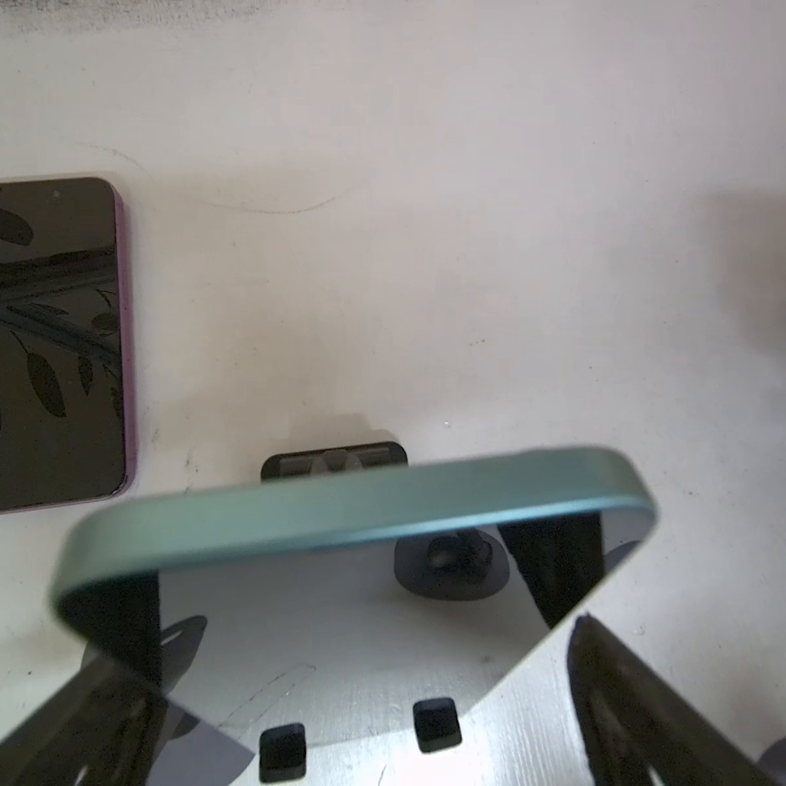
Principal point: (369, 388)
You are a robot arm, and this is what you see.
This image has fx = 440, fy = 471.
Determine where the dark phone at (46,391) lies with respect to the gripper's fingertips, reporting x, y, z in cm with camera axes x right, y down, z forward.

(-14.9, -5.0, 10.6)

